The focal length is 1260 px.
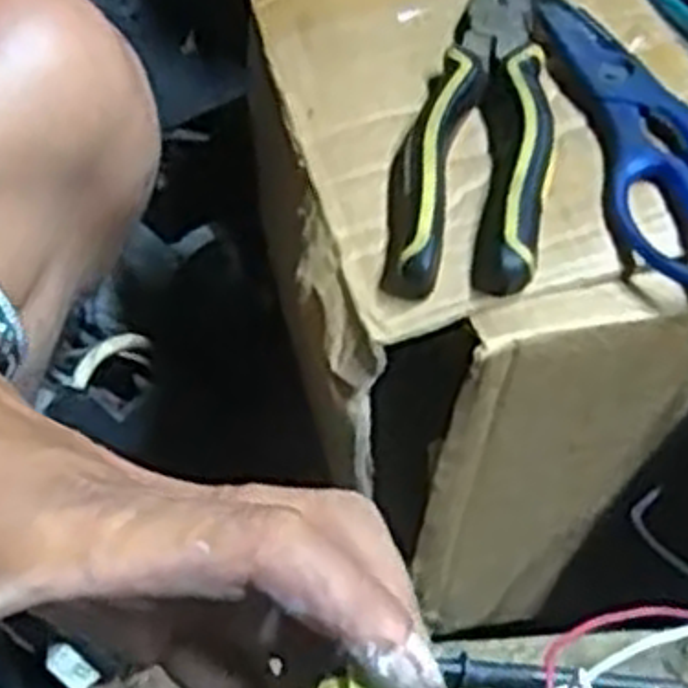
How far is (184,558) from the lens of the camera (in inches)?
10.59

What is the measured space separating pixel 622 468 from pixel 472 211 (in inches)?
5.20

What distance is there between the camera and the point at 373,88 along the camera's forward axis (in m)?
0.57

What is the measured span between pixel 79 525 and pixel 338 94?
33.7cm

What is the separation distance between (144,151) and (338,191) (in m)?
0.08

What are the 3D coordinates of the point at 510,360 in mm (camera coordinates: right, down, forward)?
(61, 6, 465)

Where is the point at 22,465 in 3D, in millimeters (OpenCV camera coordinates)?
(-74, 28, 289)

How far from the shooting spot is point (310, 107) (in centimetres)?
56.5

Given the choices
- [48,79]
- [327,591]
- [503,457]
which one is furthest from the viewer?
[503,457]

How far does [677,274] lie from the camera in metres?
0.46

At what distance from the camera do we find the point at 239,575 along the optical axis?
0.27 m

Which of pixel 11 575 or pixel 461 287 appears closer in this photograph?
pixel 11 575

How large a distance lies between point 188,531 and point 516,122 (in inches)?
11.95

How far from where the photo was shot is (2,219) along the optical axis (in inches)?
17.03

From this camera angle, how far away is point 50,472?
28.9 centimetres

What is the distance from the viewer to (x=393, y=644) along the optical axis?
0.26 m

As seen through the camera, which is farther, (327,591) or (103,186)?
(103,186)

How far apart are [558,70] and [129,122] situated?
0.624 feet

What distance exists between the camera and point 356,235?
508mm

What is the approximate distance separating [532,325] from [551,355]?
16 millimetres

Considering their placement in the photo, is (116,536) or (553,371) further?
(553,371)

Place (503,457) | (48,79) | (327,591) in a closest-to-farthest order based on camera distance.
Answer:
(327,591) < (48,79) < (503,457)

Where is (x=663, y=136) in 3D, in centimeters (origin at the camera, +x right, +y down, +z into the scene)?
(12.8, -8.3, 50.8)
